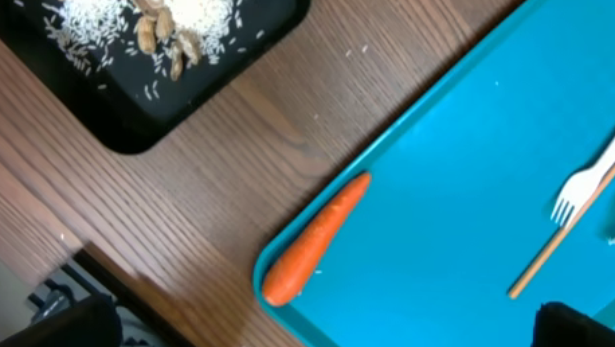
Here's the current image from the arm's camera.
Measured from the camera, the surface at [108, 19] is 12.8 inches away.
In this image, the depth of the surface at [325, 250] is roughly 15.1 inches.
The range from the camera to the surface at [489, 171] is 14.6 inches.
